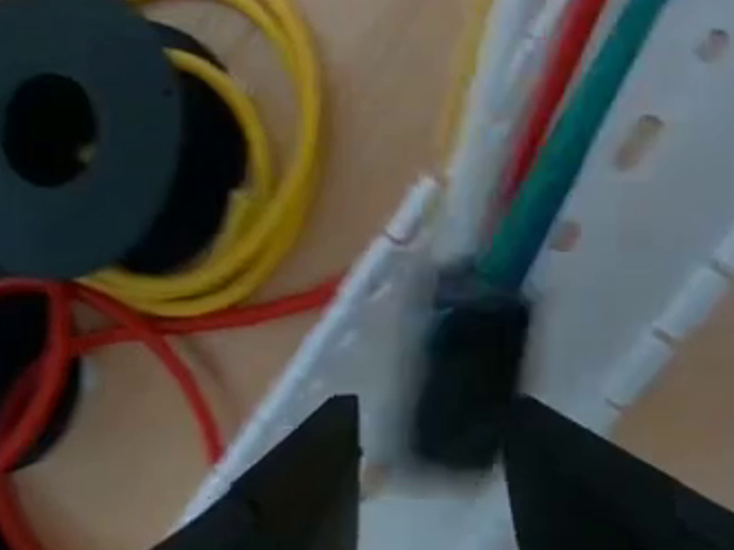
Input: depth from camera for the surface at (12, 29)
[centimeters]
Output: 16.8
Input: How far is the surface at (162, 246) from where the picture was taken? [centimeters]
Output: 18.6
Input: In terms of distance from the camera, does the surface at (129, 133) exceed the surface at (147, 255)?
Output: No.
